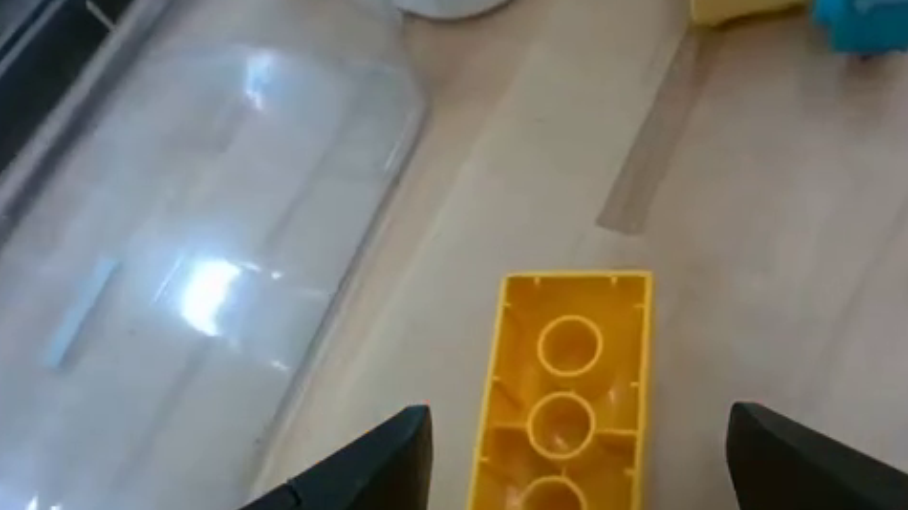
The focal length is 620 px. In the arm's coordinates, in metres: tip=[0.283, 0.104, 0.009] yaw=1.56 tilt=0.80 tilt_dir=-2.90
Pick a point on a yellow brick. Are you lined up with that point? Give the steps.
Yellow brick: at (557, 457)
Going straight down, the gripper lands at: (590, 436)
Gap right in the image ~ -0.006 m
Gap up in the image ~ -0.004 m
Image right, in the arm's axes = (cos(yaw), sin(yaw)) = (cos(1.56), sin(1.56)) = (0.011, 1.000)
Image up, in the arm's axes = (-sin(yaw), cos(yaw)) = (-1.000, 0.011)
Move = gap right * image right + gap up * image up = -0.006 * (0.011, 1.000) + (-0.004) * (-1.000, 0.011) = (0.004, -0.006) m
New position = tip + move = (0.283, 0.104) + (0.004, -0.006) = (0.287, 0.098) m
Length of the move = sqrt(0.004**2 + (-0.006)**2) = 0.007 m
Lined up (within 0.02 m)? 0.007 < 0.02, so yes
